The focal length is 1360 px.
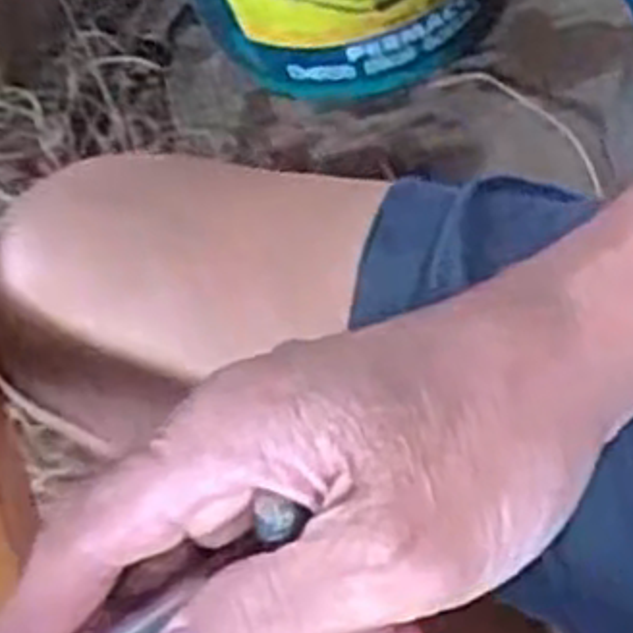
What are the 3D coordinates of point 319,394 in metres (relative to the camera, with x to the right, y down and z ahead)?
(0.001, 0.016, 0.293)

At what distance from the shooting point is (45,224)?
51.4 cm

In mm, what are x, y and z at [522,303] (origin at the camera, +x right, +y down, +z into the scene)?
(46, -3, 307)

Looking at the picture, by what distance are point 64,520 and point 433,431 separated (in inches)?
3.34

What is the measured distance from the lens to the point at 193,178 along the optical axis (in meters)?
0.528

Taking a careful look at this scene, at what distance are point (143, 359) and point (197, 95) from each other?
65.0 cm

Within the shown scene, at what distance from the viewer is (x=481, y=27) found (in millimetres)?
1082

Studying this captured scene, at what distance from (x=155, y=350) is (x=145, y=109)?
26.95 inches

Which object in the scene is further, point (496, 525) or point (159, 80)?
point (159, 80)

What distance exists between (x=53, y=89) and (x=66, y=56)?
1.74 inches

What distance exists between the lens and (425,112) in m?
1.061

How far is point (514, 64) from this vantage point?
3.520ft

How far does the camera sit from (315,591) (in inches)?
11.23

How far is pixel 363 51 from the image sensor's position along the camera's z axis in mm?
1011

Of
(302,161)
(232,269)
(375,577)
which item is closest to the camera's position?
(375,577)

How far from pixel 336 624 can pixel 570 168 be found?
0.815 meters

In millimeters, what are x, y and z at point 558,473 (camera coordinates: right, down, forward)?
(52, 33, 292)

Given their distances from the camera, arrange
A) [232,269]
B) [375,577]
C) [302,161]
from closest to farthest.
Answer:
[375,577] → [232,269] → [302,161]

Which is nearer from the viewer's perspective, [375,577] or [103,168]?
[375,577]

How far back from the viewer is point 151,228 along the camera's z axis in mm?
514

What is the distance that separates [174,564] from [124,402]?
0.602 ft

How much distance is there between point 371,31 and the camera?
38.84 inches

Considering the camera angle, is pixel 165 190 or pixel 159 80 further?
pixel 159 80
